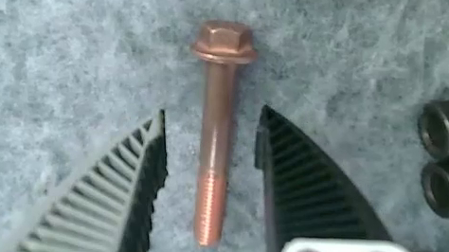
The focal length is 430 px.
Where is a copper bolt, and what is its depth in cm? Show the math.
Pixel: (216, 132)
Edges: (223, 22), (225, 206)
Size in the image = √((225 - 223)² + (206 - 22)²) = 184 px
Actual size ≈ 6.0 cm
Depth = focal length · actual size / size in the image = 430 · 6.0 / 184 = 14.0 cm
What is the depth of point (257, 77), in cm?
13.3
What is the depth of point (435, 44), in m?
0.133
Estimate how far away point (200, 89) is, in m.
0.133
